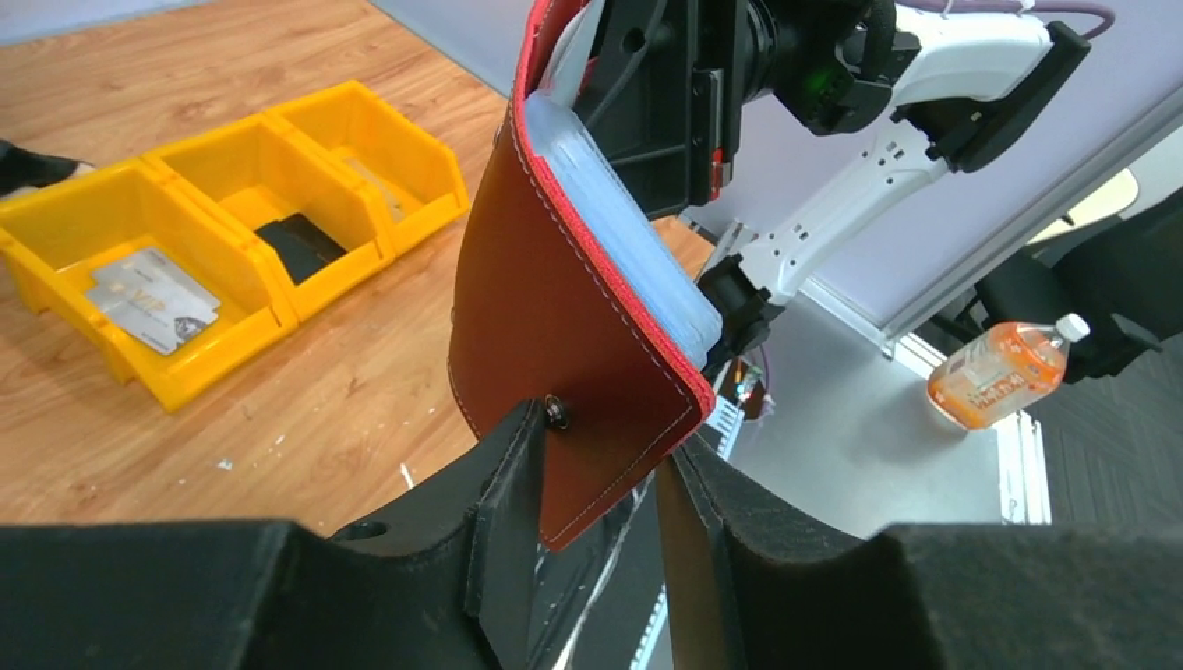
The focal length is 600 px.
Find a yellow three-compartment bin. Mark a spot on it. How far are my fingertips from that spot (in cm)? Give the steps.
Where the fingertips would meet: pixel (599, 416), depth ~ 14.9 cm
Yellow three-compartment bin: pixel (327, 159), depth ~ 56.6 cm
Forward = object depth - fingertip depth = 56.6 - 14.9 = 41.7 cm
Right of the fingertips ~ -26.0 cm
Down from the fingertips ~ -19.0 cm
Total distance = sqrt(forward**2 + right**2 + down**2) = sqrt(41.7**2 + (-26.0)**2 + (-19.0)**2) = 52.7 cm
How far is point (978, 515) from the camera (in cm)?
77.0
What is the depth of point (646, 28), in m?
0.197
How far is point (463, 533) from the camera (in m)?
0.077
